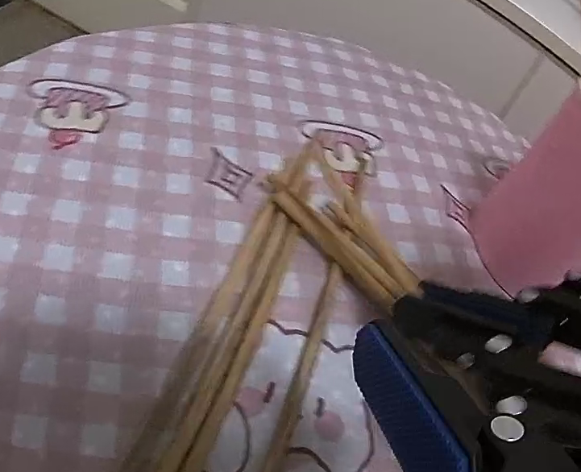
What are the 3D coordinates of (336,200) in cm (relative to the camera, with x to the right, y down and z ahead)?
(2.4, -1.8, 25.8)

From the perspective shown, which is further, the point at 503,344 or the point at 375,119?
the point at 375,119

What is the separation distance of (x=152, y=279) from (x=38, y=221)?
0.054 metres

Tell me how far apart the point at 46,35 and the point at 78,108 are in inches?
52.41

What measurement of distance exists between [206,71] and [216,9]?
327 mm

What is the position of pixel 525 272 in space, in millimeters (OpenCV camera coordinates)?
(133, 22, 256)

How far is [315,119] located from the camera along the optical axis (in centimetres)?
29.2

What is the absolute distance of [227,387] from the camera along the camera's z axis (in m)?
0.177

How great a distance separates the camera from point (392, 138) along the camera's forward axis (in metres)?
0.307

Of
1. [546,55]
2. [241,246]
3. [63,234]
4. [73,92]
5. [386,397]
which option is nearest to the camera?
[386,397]

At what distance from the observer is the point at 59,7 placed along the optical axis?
131.6 cm

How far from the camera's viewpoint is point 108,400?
0.160 meters

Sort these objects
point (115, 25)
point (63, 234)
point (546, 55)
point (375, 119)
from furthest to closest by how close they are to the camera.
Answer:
point (115, 25)
point (546, 55)
point (375, 119)
point (63, 234)

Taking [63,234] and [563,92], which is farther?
[563,92]

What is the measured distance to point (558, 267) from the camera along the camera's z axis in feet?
0.795

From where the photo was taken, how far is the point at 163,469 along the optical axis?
0.150 m

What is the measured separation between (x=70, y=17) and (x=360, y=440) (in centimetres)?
153.3

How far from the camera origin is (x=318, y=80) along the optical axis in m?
0.319

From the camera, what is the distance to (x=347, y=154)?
0.283 m

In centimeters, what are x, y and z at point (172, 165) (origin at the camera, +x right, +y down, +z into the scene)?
(-5.6, -3.4, 23.2)

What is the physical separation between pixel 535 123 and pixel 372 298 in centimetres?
36.7

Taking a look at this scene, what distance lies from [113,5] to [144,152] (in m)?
1.242
